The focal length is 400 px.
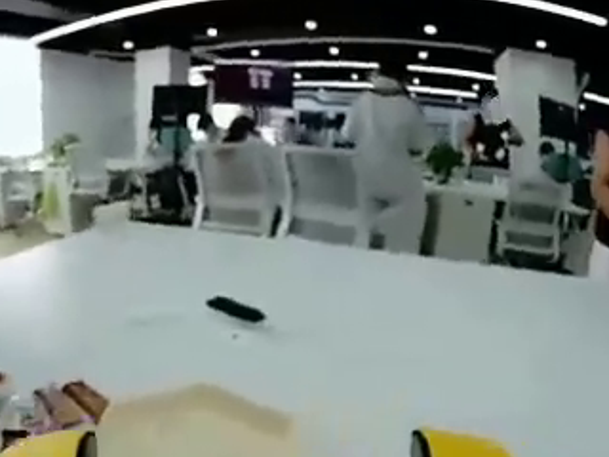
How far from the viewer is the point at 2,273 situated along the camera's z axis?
0.748 m

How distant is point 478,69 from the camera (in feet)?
17.505

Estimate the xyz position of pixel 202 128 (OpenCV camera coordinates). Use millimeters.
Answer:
(-1108, -1120, 4278)

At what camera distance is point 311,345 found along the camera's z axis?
590mm

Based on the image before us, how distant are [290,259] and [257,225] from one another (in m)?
1.307

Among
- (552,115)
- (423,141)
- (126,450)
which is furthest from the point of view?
(552,115)

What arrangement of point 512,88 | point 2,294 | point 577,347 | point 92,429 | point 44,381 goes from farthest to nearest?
point 512,88 > point 2,294 > point 577,347 > point 44,381 > point 92,429

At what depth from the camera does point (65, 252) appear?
37.15 inches

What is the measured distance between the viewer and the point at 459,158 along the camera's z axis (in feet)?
9.965

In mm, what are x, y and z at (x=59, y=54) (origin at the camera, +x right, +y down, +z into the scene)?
(-3443, -2607, 4664)

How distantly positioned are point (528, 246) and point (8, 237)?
16.226 feet

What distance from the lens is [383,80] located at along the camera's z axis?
2258mm

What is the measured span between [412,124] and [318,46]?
11.477 ft

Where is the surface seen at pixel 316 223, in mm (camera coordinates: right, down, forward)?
(64, -24, 2057)

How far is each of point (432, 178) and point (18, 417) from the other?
3189mm

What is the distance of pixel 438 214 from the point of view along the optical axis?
2.741 meters

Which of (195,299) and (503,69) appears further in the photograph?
(503,69)

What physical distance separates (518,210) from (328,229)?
1564mm

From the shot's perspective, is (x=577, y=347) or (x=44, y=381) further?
(x=577, y=347)

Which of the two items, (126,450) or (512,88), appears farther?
(512,88)

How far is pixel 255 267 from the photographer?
0.925m

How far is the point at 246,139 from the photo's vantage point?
7.416 ft
